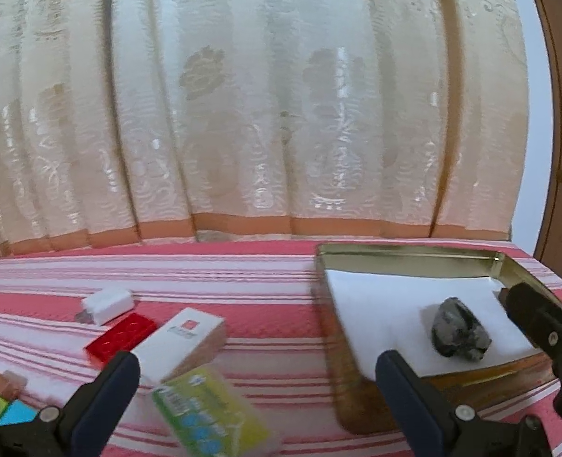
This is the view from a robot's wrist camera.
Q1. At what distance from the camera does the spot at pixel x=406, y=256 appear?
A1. ~32.2 cm

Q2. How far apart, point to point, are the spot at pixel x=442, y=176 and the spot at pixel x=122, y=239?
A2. ~55.0 cm

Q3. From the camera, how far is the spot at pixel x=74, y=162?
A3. ~35.5 cm

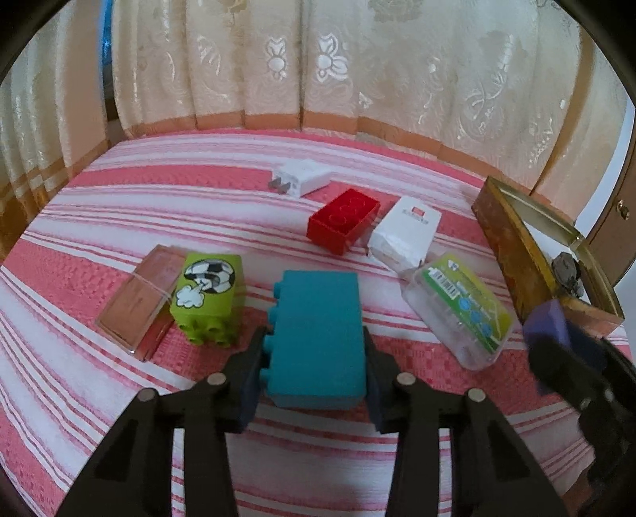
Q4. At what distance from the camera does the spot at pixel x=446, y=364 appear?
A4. ~12.7 cm

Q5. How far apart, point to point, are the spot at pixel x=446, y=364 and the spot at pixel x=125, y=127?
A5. ~62.0 cm

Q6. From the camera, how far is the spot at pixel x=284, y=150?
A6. ~29.5 cm

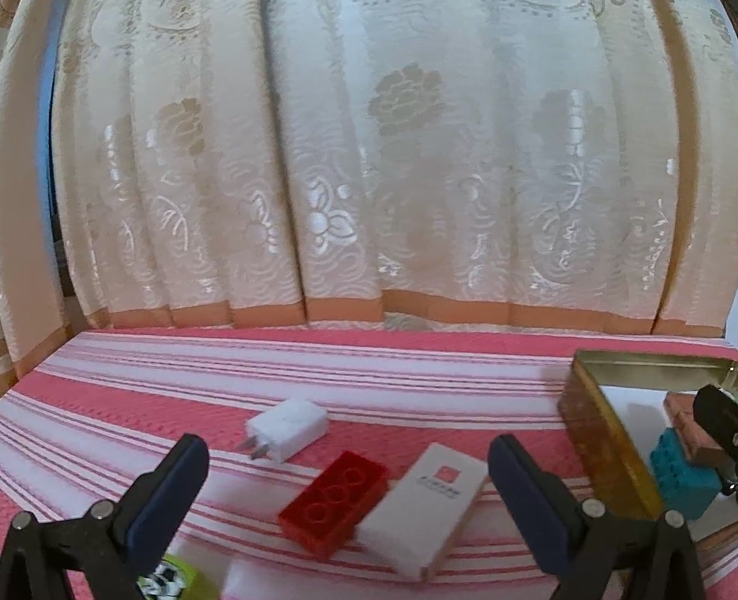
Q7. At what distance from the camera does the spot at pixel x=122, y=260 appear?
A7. ~36.0 cm

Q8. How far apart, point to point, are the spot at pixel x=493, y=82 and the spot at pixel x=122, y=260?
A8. ~49.0 cm

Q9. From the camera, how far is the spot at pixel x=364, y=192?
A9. ~37.0 cm

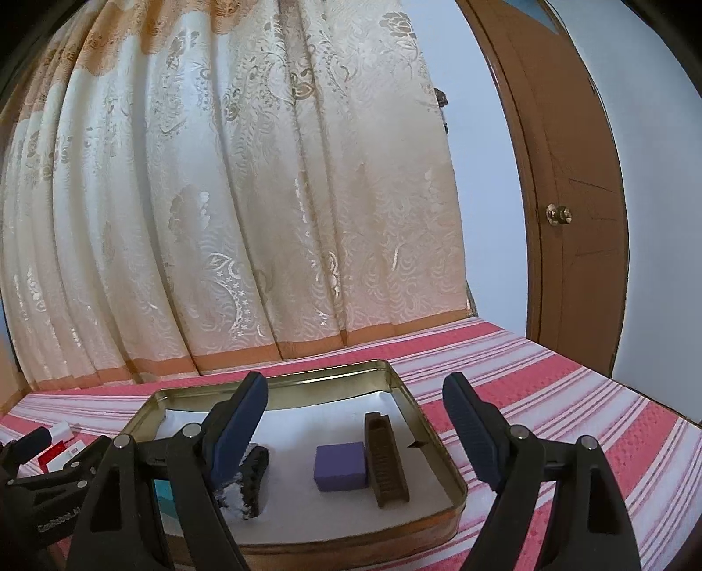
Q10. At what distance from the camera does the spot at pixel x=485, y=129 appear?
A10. ~48.9 cm

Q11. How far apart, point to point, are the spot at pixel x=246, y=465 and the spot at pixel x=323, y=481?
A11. ~6.2 cm

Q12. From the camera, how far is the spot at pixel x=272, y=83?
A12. ~29.8 cm

